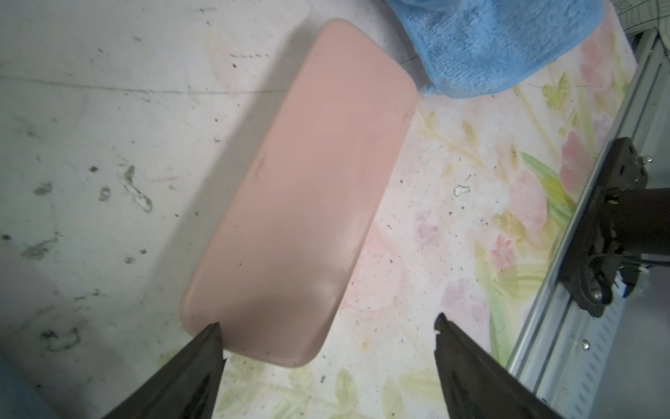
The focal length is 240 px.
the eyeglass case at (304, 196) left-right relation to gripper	left
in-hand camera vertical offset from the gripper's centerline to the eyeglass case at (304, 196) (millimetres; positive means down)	-41
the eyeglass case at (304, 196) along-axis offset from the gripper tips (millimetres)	39
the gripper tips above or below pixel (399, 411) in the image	above
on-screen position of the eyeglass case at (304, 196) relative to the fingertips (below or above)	above
